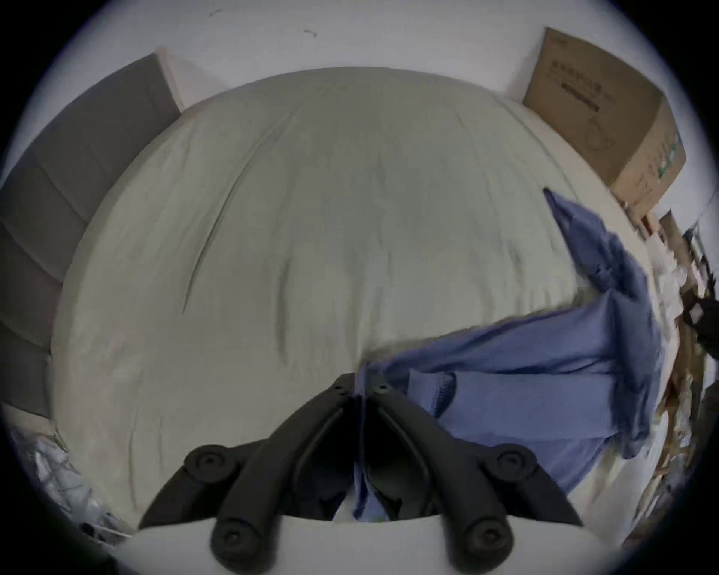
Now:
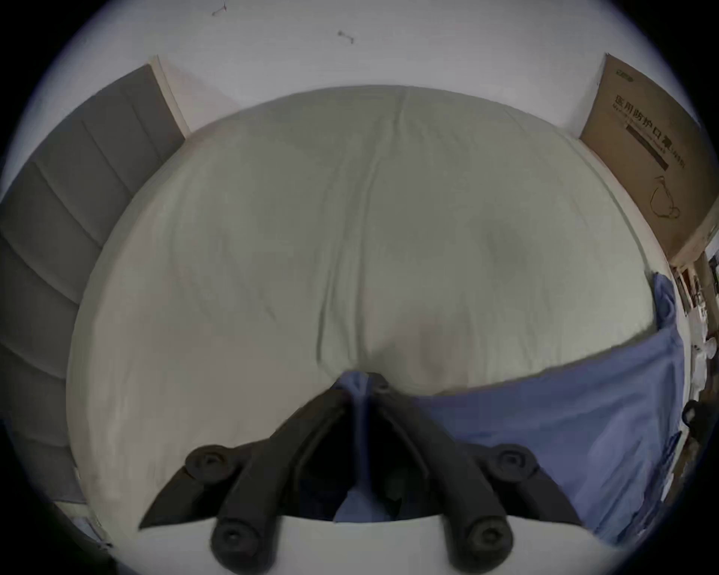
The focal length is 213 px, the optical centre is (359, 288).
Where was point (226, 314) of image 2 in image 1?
[230, 147]
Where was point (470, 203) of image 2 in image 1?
[357, 107]
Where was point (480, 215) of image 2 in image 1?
[361, 109]
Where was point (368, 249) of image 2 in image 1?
[299, 121]
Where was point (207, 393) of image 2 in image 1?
[211, 170]
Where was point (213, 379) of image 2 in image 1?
[217, 165]
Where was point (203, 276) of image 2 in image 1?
[217, 143]
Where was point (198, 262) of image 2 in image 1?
[214, 141]
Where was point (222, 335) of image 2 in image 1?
[226, 152]
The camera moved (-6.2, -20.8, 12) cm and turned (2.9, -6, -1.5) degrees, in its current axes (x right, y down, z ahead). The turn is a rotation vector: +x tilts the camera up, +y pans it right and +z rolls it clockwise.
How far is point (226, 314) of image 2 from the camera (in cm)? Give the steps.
Match in image 1: (230, 147)
Lens distortion: too large to triangulate
Depth: about 12.7 cm
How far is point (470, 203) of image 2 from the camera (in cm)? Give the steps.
Match in image 1: (357, 107)
Lens distortion: too large to triangulate
Depth: about 15.8 cm
